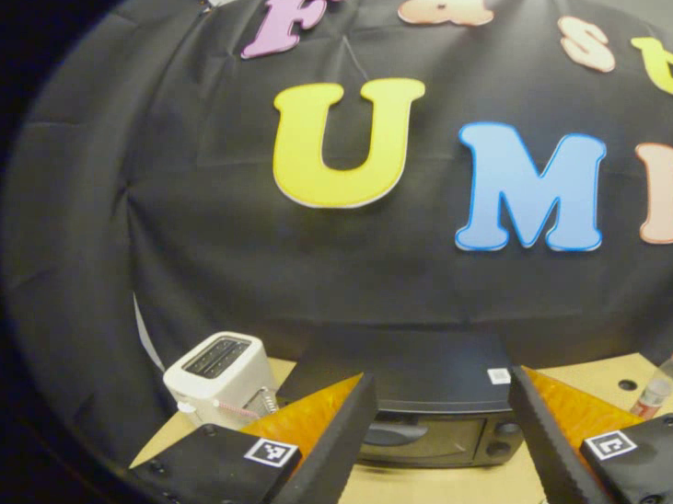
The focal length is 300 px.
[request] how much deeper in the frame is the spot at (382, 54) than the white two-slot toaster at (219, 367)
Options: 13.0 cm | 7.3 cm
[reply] 7.3 cm
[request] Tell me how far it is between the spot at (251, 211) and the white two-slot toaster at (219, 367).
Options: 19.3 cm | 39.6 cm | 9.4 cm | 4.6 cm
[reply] 39.6 cm
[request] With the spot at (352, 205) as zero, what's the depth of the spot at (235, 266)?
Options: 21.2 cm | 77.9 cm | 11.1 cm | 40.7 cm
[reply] 11.1 cm
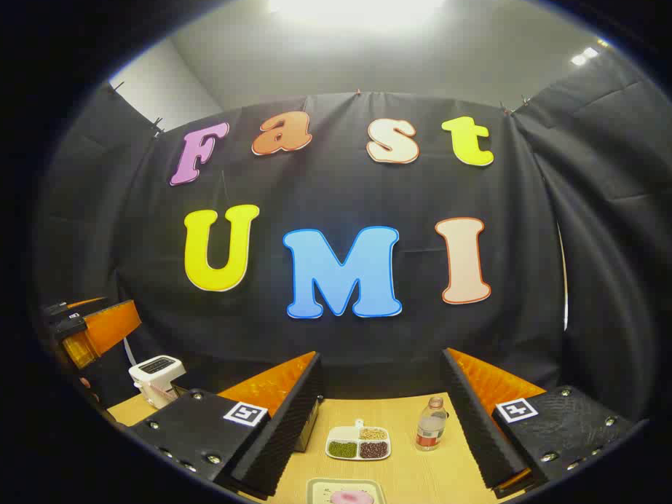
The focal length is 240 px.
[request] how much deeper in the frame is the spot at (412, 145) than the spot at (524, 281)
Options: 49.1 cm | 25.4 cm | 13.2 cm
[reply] 13.2 cm
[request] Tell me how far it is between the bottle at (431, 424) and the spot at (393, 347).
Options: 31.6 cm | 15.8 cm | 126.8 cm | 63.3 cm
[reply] 31.6 cm
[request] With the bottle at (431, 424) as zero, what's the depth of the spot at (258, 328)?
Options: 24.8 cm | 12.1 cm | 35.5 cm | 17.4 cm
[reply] 35.5 cm
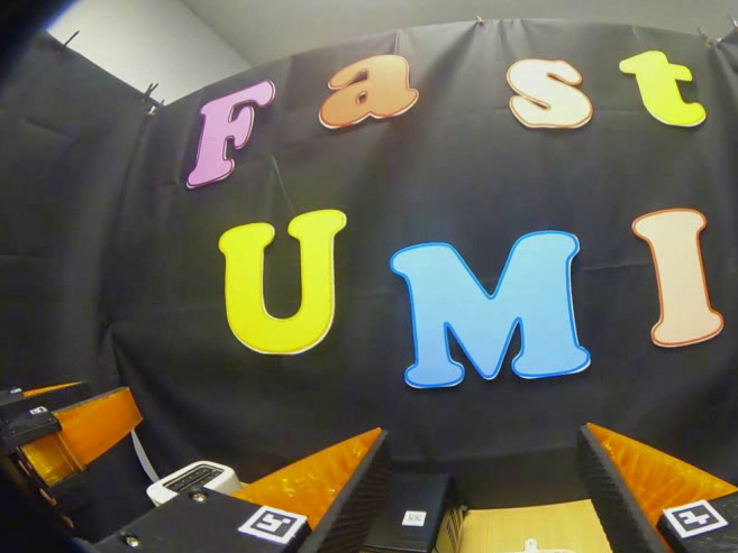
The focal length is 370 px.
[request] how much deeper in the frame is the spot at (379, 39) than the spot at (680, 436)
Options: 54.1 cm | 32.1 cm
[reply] 32.1 cm
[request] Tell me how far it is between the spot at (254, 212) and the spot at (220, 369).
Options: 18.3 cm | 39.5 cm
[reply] 39.5 cm
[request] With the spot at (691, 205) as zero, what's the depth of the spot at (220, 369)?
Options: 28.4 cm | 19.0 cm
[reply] 28.4 cm
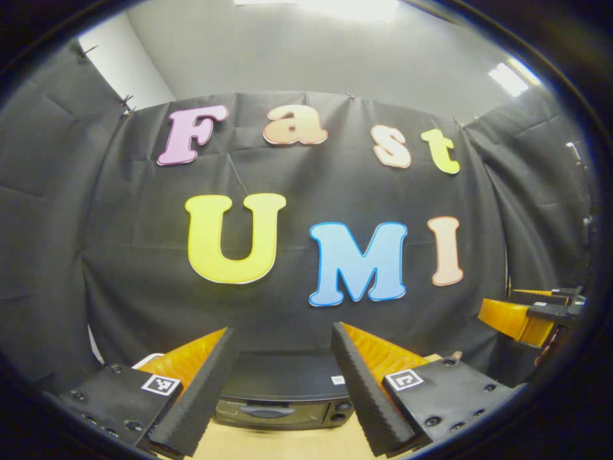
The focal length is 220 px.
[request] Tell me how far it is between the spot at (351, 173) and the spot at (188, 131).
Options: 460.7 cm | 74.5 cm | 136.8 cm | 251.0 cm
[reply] 74.5 cm
